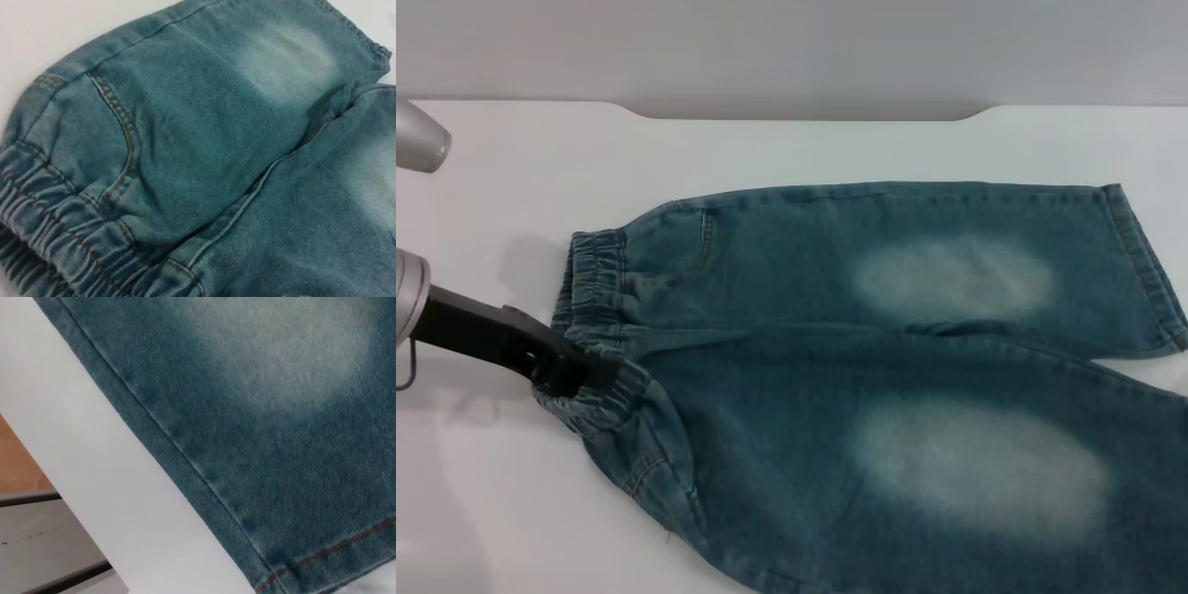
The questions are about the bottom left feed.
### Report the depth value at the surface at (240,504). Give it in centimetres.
21.8 cm.

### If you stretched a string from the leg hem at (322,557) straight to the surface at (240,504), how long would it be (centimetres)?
About 5.2 cm apart.

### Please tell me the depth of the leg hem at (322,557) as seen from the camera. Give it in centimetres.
Estimated at 19.8 cm.

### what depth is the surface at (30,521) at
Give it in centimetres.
Close to 54.3 cm.

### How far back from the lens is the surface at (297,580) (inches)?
Its depth is about 8.0 in.

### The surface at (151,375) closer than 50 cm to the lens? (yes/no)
yes

